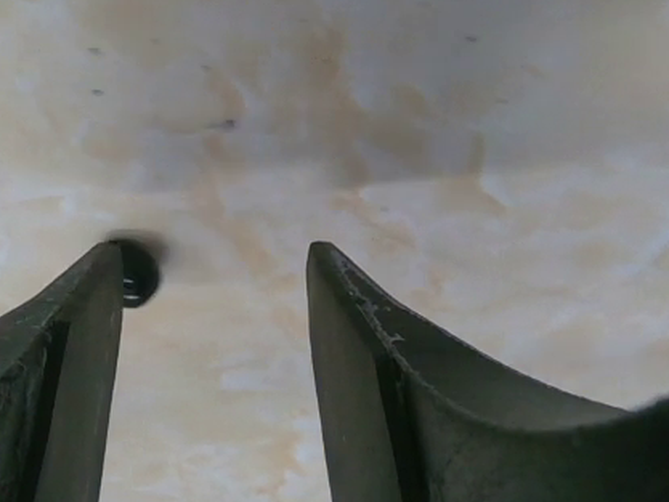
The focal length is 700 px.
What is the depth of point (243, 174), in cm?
16.1
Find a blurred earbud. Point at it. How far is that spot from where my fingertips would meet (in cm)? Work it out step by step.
Where the fingertips would meet: at (214, 259), depth ≈ 14.9 cm
Blurred earbud: at (138, 270), depth ≈ 17.4 cm
Ahead = object depth - fingertip depth = 17.4 - 14.9 = 2.5 cm
Right of the fingertips ≈ -2.0 cm
Down from the fingertips ≈ 0.6 cm
Total distance = √(ahead² + right² + down²) = √(2.5² + (-2.0)² + 0.6²) = 3.3 cm
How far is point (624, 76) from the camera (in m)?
0.143
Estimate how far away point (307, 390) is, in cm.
22.7
